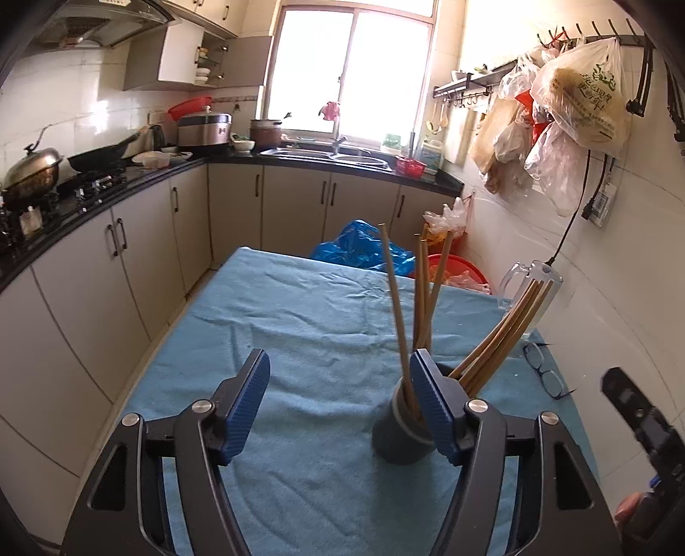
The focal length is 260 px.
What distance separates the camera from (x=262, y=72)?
1.353 metres

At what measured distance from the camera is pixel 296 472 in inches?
8.56

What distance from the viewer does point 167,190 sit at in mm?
957

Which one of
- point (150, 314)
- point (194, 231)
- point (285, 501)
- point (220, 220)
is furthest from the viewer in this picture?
point (220, 220)

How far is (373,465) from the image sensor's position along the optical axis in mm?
236

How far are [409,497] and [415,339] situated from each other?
18.0cm

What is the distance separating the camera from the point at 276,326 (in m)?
0.388

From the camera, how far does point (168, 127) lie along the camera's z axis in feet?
4.238

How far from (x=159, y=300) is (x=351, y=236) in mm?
973

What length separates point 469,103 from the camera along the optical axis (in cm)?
110.0

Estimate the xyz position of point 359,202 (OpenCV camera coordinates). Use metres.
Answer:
(0.104, -0.442, 1.366)

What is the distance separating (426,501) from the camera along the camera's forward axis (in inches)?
7.90

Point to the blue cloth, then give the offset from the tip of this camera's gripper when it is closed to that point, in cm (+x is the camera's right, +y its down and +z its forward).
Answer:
(299,325), offset (-6.2, 2.8, 26.8)

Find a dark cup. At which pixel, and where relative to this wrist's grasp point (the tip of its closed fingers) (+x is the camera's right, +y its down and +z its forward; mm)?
(396,436), offset (53, 108, 84)

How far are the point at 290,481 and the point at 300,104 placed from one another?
2072 mm

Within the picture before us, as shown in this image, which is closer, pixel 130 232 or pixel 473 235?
pixel 130 232

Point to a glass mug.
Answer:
(534,274)

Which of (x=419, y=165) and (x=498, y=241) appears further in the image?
(x=419, y=165)

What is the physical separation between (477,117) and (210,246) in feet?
5.824

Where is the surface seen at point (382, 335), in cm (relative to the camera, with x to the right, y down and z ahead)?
(6.7, 7.9, 41.0)
